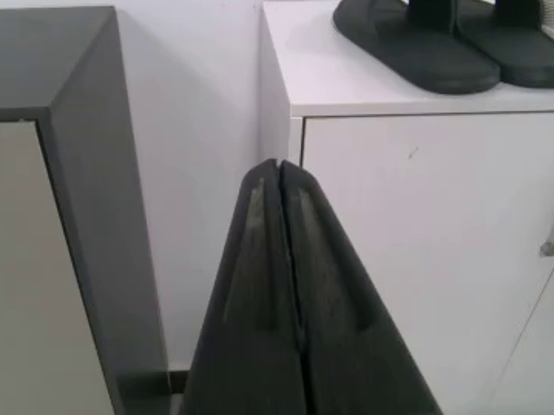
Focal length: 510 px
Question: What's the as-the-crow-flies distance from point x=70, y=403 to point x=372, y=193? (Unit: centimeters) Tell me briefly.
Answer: Looks like 46.9 centimetres.

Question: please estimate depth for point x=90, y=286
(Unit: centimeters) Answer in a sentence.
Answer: It's roughly 49.6 centimetres from the lens.

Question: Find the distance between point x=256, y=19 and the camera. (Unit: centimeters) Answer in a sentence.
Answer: The depth is 66.8 centimetres.

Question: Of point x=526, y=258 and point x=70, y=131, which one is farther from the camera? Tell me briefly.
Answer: Probably point x=526, y=258.

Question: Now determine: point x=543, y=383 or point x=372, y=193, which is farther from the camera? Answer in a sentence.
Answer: That's point x=543, y=383.

